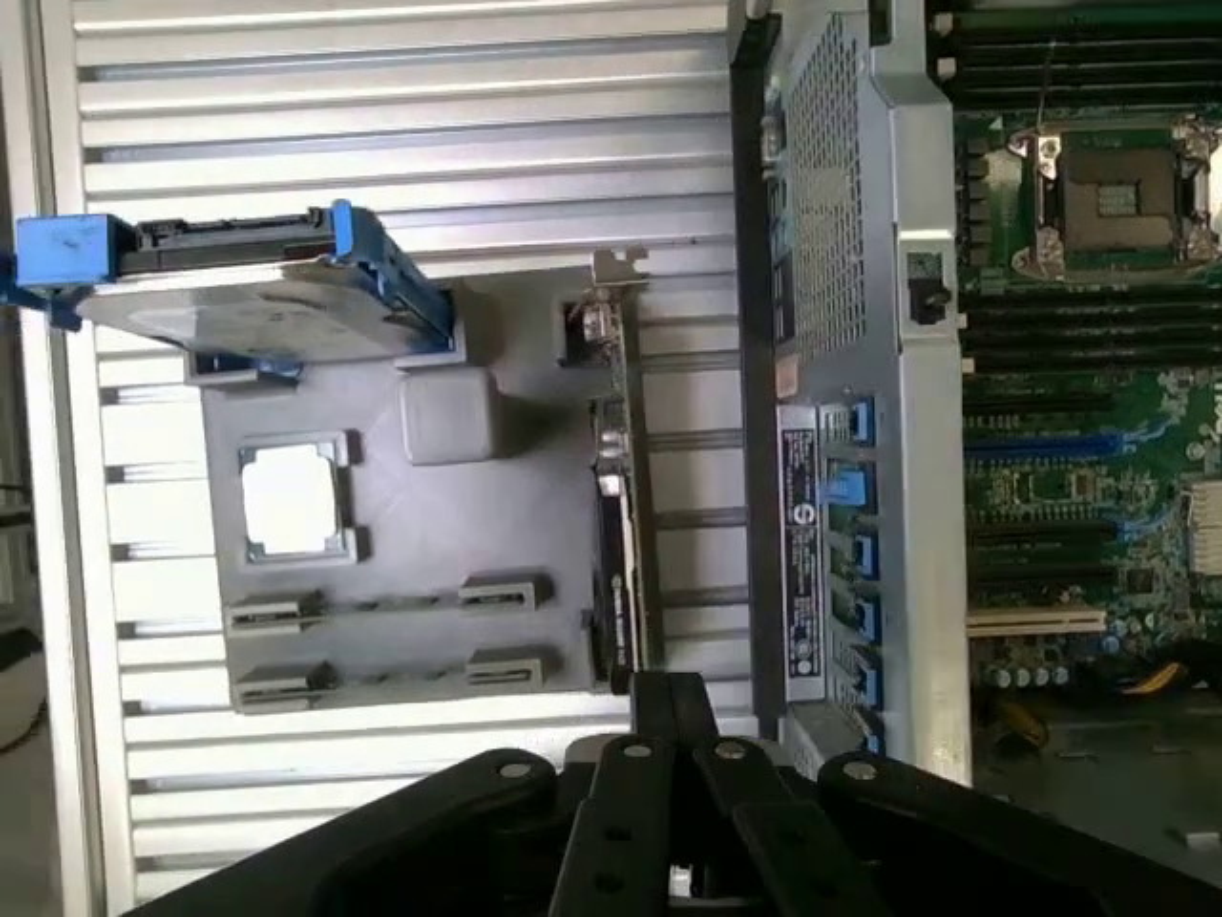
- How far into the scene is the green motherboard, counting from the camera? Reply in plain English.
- Roughly 35 cm from the viewpoint.
